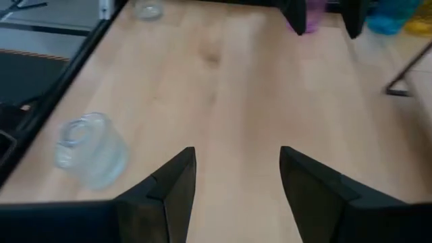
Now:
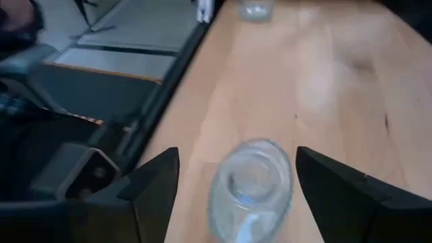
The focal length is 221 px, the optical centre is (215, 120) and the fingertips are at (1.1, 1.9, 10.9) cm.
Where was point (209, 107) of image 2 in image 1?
[97, 90]
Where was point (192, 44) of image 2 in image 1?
[93, 38]
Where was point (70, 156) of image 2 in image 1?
out of view
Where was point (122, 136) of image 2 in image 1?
[23, 115]
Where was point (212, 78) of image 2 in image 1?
[104, 67]
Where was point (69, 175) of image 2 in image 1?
out of view
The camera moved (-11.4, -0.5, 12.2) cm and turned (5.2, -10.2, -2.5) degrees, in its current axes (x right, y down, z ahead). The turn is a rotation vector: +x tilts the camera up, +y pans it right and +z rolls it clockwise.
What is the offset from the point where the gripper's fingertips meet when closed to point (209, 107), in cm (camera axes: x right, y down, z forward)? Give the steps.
Match in image 1: (97, 90)
Lens distortion: small
Without the rotation = (97, 90) rotated by (-5.2, 10.2, 2.5) degrees = (145, 108)
Disparity in x = 145 - 209 = -64 px
Pixels from centre = 145 - 215 = -70 px
Depth = (focal length * move right - pixels from centre * move ahead) / disparity = (221 * (-11.4) - (-70) * 12.2) / (-64) = (-2519.4 - (-854)) / (-64) = -1665.4 / (-64) = 26.0 cm
Right of the camera = (x - centre x) * depth / focal length = (209 - 215) * 26.0 / 221 = -0.7 cm
Down from the camera = (y - centre y) * depth / focal length = (107 - 120) * 26.0 / 221 = -1.5 cm
Offset = (right, down, depth) - fingertips = (-0.7, -1.5, 26.0) - (1.1, 1.9, 10.9) = (-1.8, -3.4, 15.1) cm
Between the fingers? no
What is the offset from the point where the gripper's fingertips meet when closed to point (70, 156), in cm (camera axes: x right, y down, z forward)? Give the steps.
Match in image 1: out of view, so can't triangulate
Depth by eye ≈ 15.8 cm
Right of the camera = (x - centre x) * depth / focal length = (70 - 215) * 15.8 / 221 = -10.4 cm
Down from the camera = (y - centre y) * depth / focal length = (156 - 120) * 15.8 / 221 = 2.6 cm
Offset = (right, down, depth) - fingertips = (-10.4, 2.6, 15.8) - (1.1, 1.9, 10.9) = (-11.5, 0.7, 4.9) cm
Between the fingers? no
